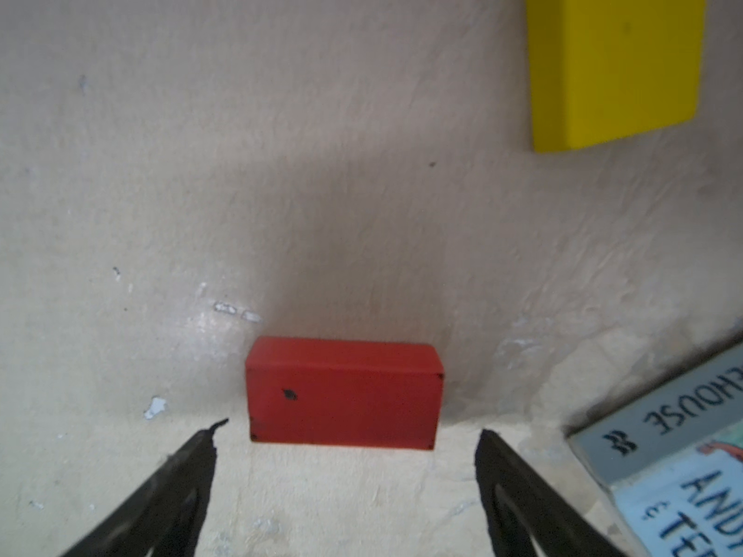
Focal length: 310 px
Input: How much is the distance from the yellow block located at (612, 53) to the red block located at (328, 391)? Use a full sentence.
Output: The real-world distance between the yellow block located at (612, 53) and the red block located at (328, 391) is approximately 105 millimeters.
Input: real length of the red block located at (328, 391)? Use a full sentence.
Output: At its longest, the red block located at (328, 391) measures roughly 59 millimeters.
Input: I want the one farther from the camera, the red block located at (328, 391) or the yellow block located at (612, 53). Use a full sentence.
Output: As for the red block located at (328, 391) and the yellow block located at (612, 53), the farther away is the red block.
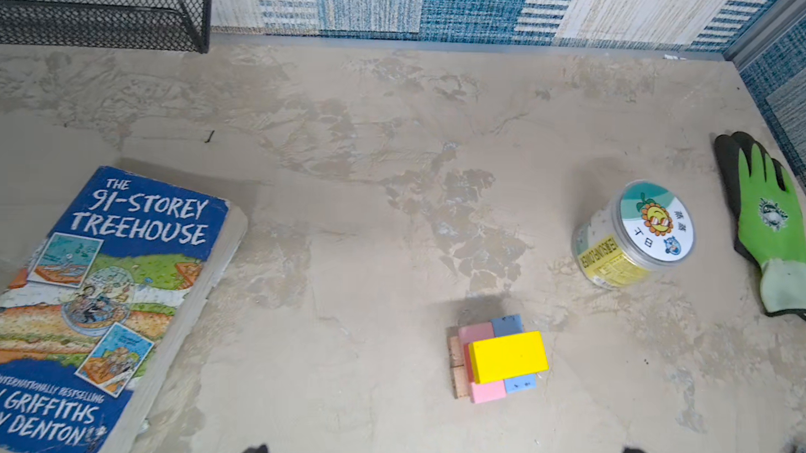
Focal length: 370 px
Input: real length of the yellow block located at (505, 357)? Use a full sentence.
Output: At its longest, the yellow block located at (505, 357) measures roughly 63 millimeters.
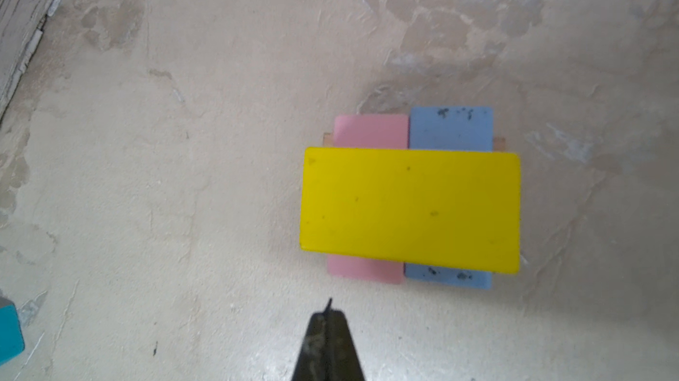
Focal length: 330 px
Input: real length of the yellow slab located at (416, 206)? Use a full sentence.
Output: At its longest, the yellow slab located at (416, 206) measures roughly 60 millimeters.
